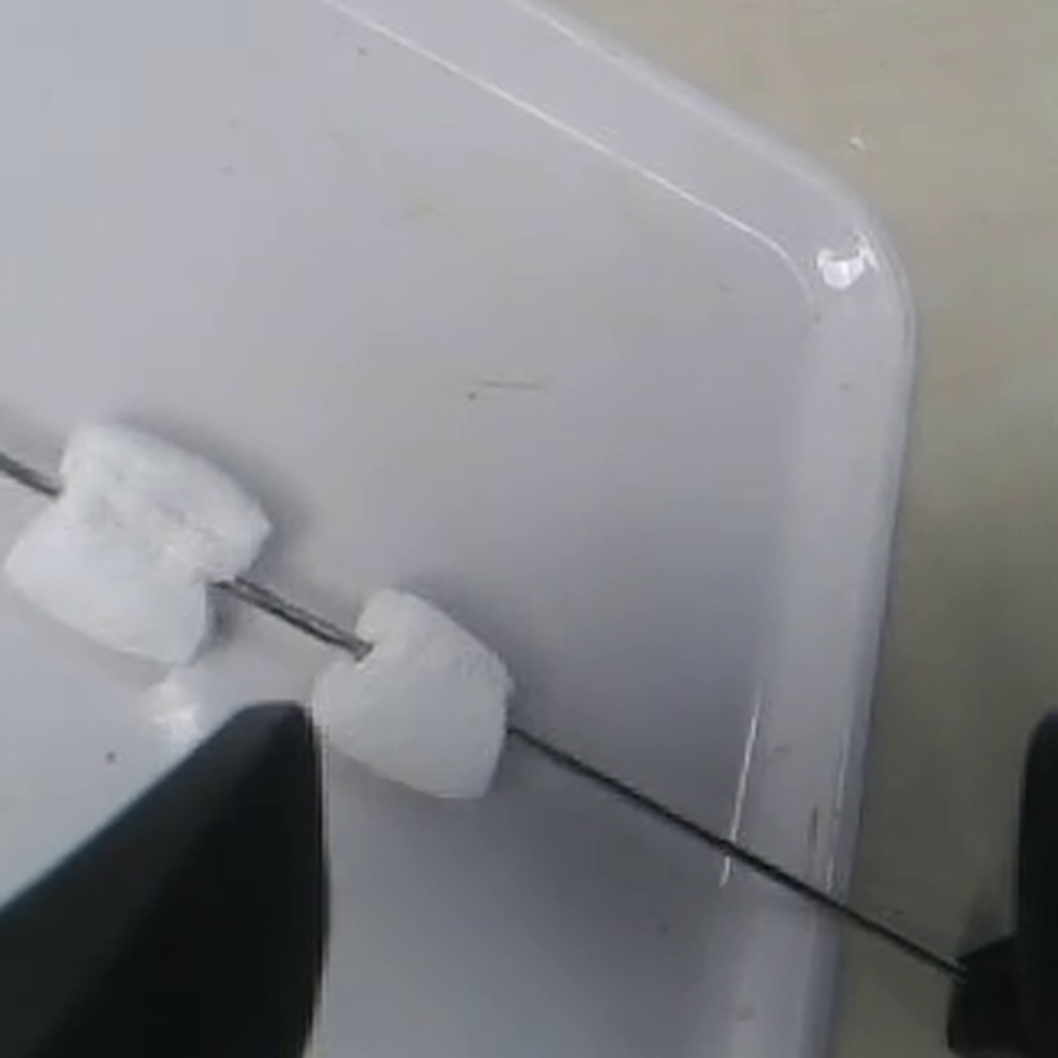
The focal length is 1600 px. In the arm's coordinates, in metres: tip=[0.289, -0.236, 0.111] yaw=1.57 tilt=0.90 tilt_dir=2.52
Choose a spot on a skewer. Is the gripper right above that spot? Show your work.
Skewer: pixel (668, 818)
Going straight down, the gripper lands at: (145, 875)
Gap right in the image: about 0.081 m
Gap up in the image: about 0.010 m
Image right, in the arm's axes = (cos(yaw), sin(yaw)) = (cos(1.57), sin(1.57)) = (0.001, 1.000)
Image up, in the arm's axes = (-sin(yaw), cos(yaw)) = (-1.000, 0.001)
Move = gap right * image right + gap up * image up = 0.081 * (0.001, 1.000) + 0.010 * (-1.000, 0.001) = (-0.010, 0.081) m
Goal = tip + move = (0.289, -0.236) + (-0.010, 0.081) = (0.279, -0.155) m
Length of the move = sqrt((-0.010)^2 + 0.081^2) = 0.082 m
Lined up (within 0.02 m)? 0.082 >= 0.02, so no
